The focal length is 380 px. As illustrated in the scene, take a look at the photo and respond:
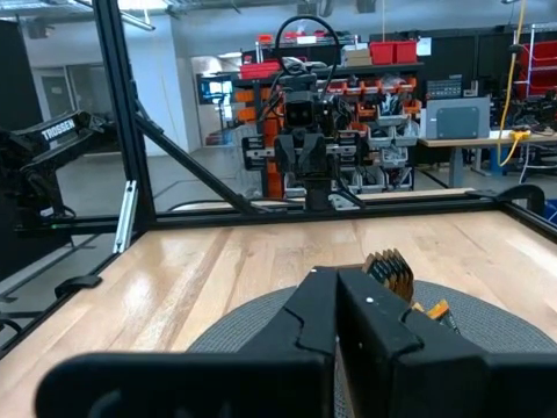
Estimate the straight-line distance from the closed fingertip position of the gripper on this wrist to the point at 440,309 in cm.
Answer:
22.6

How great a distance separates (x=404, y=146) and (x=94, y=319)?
155.3 centimetres

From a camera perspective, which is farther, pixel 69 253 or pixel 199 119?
pixel 199 119

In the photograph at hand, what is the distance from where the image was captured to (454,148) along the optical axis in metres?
1.880

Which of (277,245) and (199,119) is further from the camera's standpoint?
(199,119)

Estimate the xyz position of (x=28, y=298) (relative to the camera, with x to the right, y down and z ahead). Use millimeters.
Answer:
(-1371, 495, 2154)

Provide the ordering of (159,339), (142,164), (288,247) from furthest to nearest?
(142,164), (288,247), (159,339)

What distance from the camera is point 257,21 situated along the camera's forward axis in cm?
429.5

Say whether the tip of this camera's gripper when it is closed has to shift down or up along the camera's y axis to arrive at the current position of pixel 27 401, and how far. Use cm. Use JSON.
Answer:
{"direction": "down", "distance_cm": 15.2}

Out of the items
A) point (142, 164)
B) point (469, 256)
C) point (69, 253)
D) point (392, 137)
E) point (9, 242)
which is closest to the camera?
point (469, 256)

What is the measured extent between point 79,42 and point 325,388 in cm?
498.1

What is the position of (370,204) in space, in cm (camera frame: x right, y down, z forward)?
(18.4, -0.8, 74.8)

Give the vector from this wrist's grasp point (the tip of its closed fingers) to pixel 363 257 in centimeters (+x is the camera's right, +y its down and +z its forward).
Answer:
(10.9, 5.2, 44.7)

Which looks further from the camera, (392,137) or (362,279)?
(392,137)

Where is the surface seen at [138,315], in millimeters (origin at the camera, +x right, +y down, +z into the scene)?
(-169, 129, 469)

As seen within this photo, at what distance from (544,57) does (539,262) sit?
8.693 ft

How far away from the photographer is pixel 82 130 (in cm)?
77.0

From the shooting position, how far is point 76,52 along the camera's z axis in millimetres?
4182

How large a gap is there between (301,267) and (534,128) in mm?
2007

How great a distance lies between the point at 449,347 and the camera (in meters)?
0.059

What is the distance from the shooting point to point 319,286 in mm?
89

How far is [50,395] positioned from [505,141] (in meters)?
2.102

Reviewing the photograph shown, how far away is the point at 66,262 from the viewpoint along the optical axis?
8.489 feet

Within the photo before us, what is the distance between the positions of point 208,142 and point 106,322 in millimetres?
4291

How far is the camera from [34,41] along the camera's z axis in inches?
163.80

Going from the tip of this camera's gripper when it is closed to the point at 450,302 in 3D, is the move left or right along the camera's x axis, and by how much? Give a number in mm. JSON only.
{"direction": "right", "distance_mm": 177}

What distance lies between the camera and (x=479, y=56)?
119.36 inches
